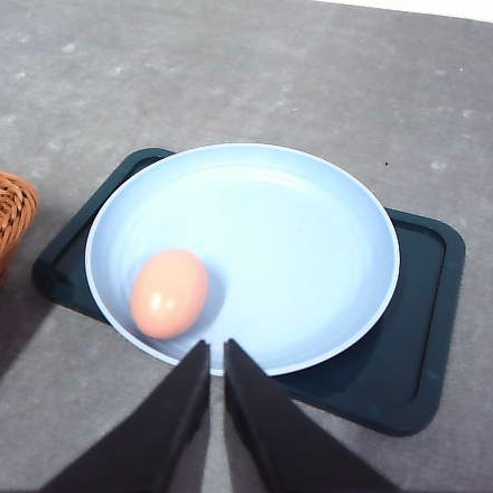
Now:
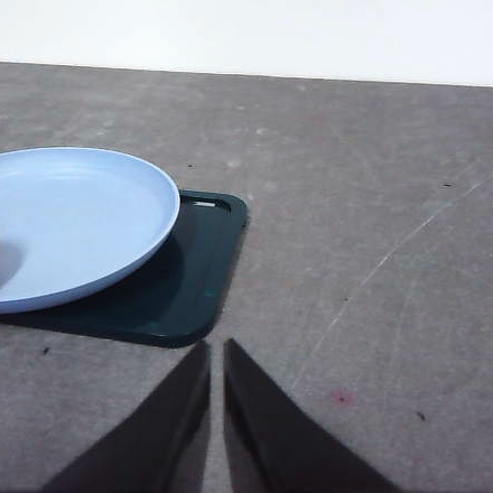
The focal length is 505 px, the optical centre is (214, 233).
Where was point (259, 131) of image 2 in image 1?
[466, 114]
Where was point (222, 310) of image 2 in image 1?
[443, 393]
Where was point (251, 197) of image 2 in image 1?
[464, 223]
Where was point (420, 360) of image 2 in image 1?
out of view
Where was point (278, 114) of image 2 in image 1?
[488, 87]
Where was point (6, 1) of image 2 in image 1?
out of view
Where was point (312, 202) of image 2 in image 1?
out of view
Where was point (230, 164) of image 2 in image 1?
[434, 165]
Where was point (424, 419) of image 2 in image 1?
out of view
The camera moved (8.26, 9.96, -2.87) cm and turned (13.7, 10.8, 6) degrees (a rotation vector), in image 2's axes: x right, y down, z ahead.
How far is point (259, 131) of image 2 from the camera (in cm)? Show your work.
In image 1: (466, 114)
Lens distortion: small
With the camera's turn undone = (466, 114) rotated by (-13.7, -10.8, -6) degrees = (344, 222)
Shift in y = 222 - 131 = 91 px
Pixels from centre = 222 - 233 = -11 px
Depth = (focal length · move down - pixels from centre · move ahead) / shift = (505 · 9.96 - (-11) · (-2.87)) / 91 = (5029.8 - 31.57) / 91 = 4998.23 / 91 = 54.9 cm
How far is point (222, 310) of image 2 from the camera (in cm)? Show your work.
In image 1: (443, 393)
Lens distortion: small
With the camera's turn undone = (443, 393) rotated by (-13.7, -10.8, -6) degrees = (375, 500)
Shift in y = 500 - 310 = 190 px
Pixels from centre = 500 - 233 = 267 px
Depth = (focal length · move down - pixels from centre · move ahead) / shift = (505 · 9.96 - 267 · (-2.87)) / 190 = (5029.8 - (-766.29)) / 190 = 5796.09 / 190 = 30.5 cm
